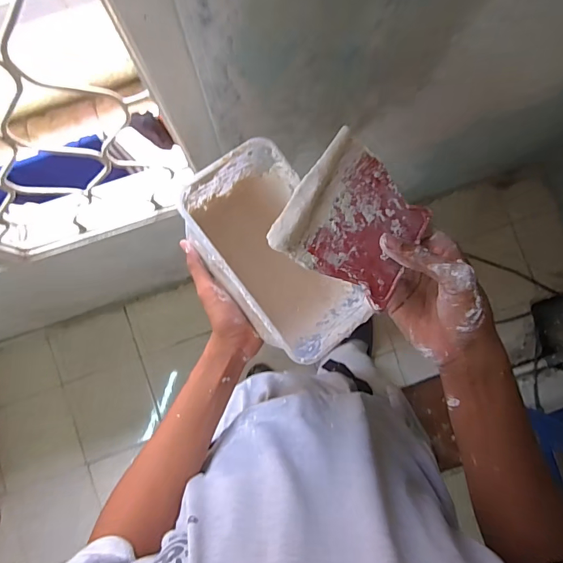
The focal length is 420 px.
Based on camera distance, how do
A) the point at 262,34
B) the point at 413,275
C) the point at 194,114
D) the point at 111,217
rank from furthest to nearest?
the point at 111,217 > the point at 194,114 > the point at 262,34 > the point at 413,275

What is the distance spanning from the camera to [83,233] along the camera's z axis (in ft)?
2.80

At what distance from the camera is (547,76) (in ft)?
3.28

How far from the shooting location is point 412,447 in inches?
20.28

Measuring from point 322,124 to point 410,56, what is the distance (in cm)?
16.3

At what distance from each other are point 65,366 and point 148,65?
4.814 feet

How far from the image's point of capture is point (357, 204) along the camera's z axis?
13.34 inches

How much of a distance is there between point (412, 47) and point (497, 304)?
129.0 centimetres

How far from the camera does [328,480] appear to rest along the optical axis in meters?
0.36

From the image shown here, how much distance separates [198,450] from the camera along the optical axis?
1.562 ft

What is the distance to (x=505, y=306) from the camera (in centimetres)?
160.3

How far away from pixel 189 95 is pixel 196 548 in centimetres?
44.8

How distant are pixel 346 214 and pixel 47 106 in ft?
6.30

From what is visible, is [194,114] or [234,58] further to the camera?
[194,114]

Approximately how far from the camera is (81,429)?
62.91 inches

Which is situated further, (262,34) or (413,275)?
(262,34)

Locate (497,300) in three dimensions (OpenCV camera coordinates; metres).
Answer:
(0.815, 0.072, 1.598)

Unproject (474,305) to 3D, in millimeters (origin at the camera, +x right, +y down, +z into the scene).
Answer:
(147, 18, 323)

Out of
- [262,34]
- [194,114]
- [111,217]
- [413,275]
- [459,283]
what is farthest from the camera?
[111,217]

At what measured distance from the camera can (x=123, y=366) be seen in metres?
1.58

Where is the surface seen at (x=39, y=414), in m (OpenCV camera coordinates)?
(-0.914, 0.502, 1.604)

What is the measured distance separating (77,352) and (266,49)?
146.4cm

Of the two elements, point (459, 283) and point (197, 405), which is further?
point (197, 405)
